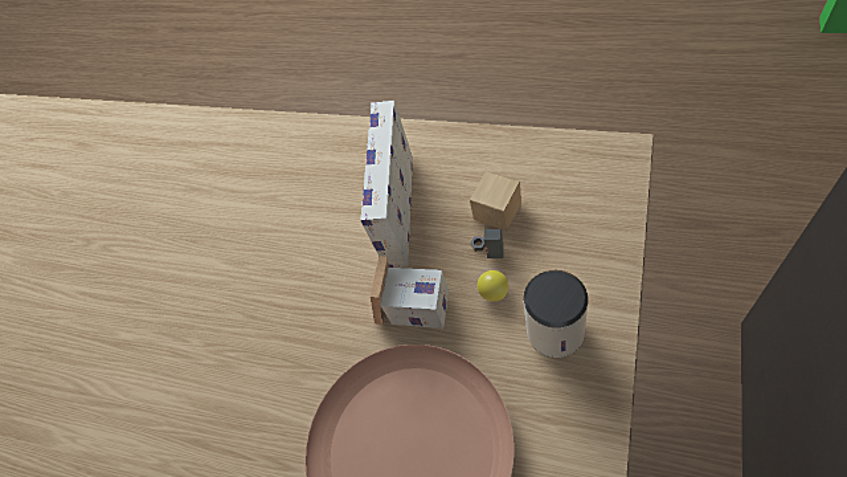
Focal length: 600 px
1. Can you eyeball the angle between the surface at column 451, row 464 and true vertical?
90°
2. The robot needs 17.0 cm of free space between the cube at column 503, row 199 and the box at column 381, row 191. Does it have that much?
No
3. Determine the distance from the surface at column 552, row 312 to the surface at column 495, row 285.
12.2 cm
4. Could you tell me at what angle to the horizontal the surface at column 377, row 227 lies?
90°
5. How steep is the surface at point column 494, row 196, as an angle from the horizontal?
0°
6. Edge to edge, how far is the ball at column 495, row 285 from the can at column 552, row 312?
4.2 cm
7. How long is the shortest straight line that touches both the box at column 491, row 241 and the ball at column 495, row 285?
3.3 cm
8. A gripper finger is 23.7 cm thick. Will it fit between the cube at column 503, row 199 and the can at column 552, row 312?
No
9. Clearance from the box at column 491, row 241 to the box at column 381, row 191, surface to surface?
11.7 cm
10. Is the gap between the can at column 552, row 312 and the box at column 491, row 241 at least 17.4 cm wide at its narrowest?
No
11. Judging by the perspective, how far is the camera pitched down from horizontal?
57°
